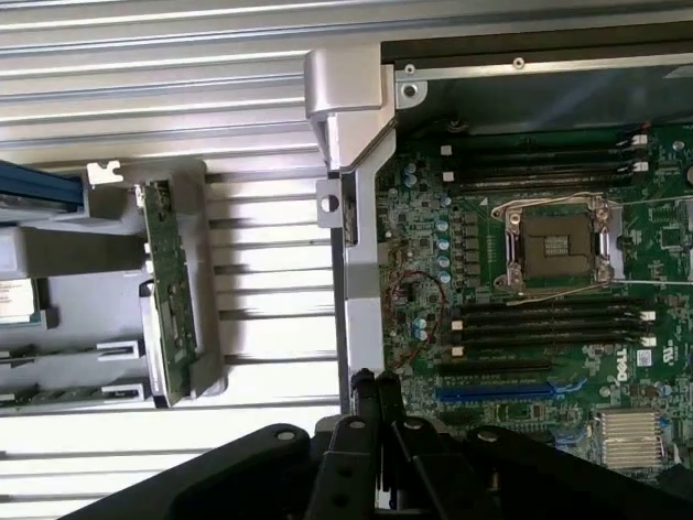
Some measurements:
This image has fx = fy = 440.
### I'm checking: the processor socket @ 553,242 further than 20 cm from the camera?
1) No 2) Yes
2

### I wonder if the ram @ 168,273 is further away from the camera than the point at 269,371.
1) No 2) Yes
1

